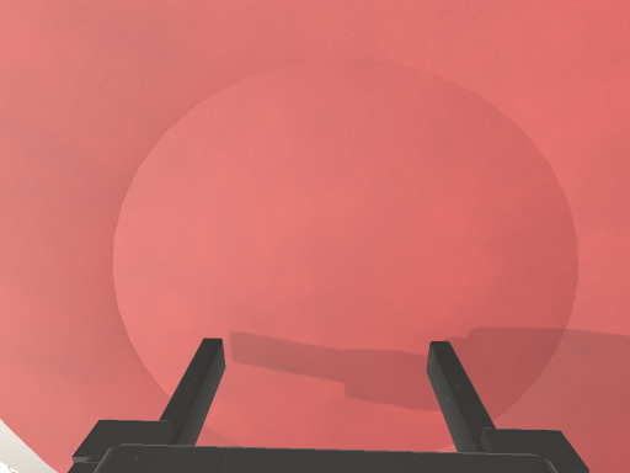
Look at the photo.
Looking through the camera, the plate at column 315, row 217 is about 9.9 cm away.
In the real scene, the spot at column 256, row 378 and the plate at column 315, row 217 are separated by 6.5 cm, point to point.
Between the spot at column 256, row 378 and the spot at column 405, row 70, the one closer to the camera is the spot at column 405, row 70.
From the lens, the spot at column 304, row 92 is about 8.7 cm away.
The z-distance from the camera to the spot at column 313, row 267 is 10.5 cm.
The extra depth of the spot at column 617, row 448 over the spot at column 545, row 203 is 2.1 cm.
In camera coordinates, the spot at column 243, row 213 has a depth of 10.0 cm.
